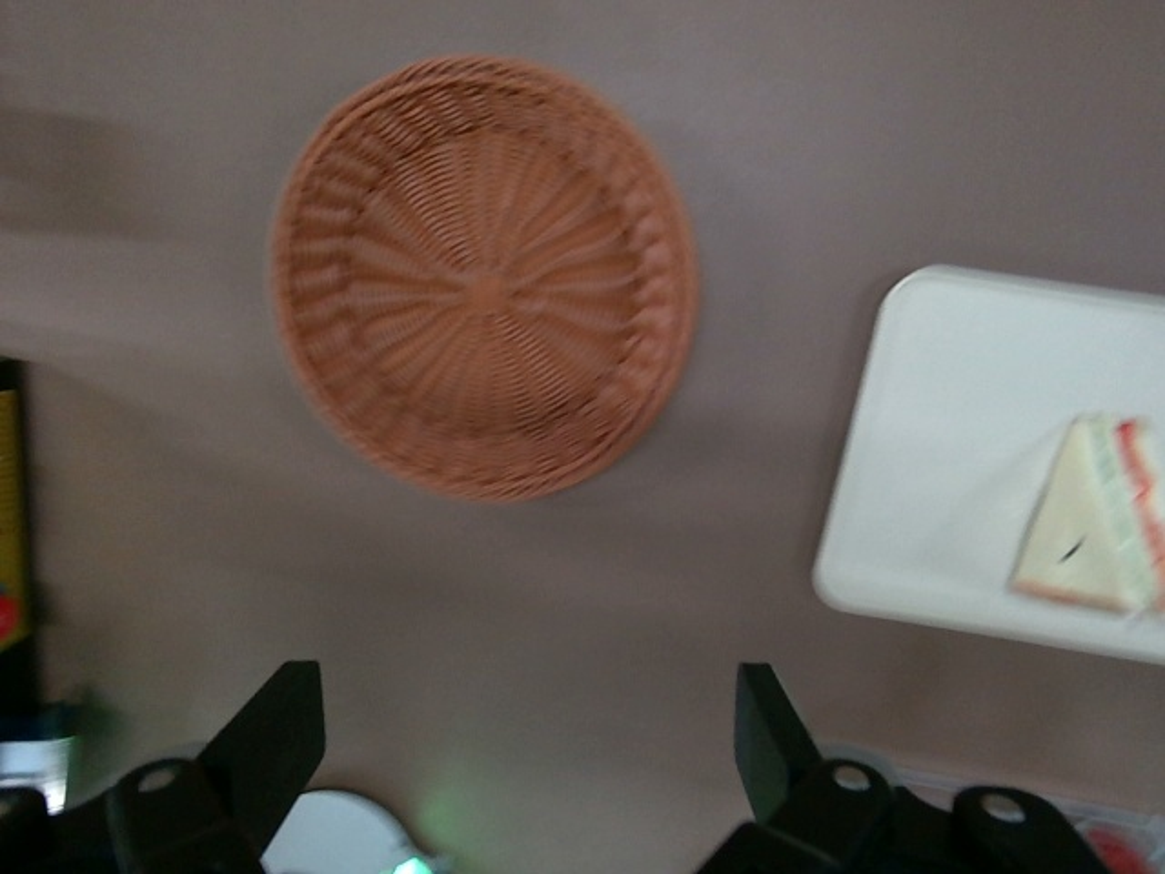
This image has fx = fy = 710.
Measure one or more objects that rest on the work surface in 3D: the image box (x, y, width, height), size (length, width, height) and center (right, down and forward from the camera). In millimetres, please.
brown wicker basket: [273, 56, 424, 445], [283, 280, 60], [-68, -101, 502] mm

